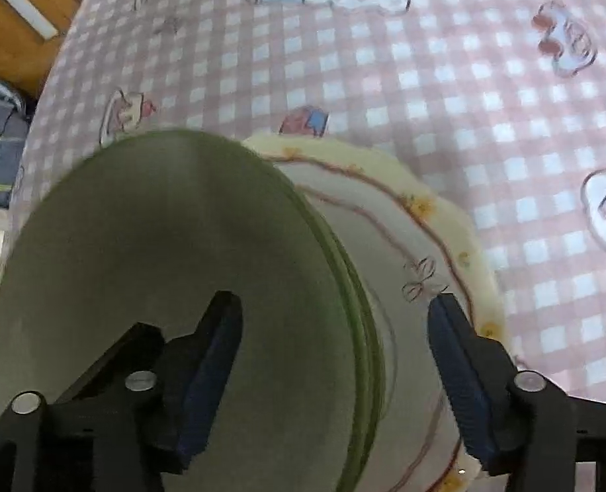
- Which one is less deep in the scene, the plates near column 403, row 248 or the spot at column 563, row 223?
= plates near column 403, row 248
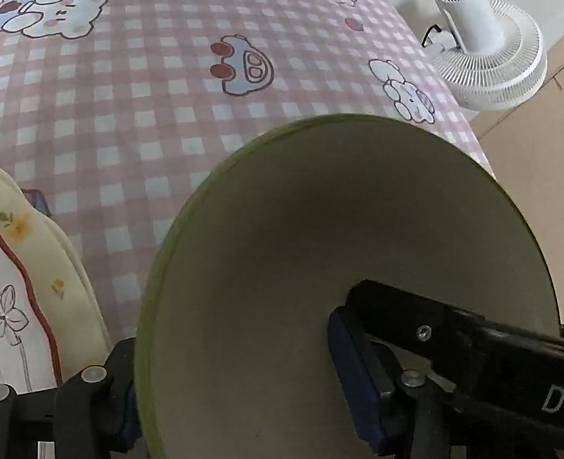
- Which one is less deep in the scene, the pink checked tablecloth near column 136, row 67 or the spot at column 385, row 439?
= spot at column 385, row 439
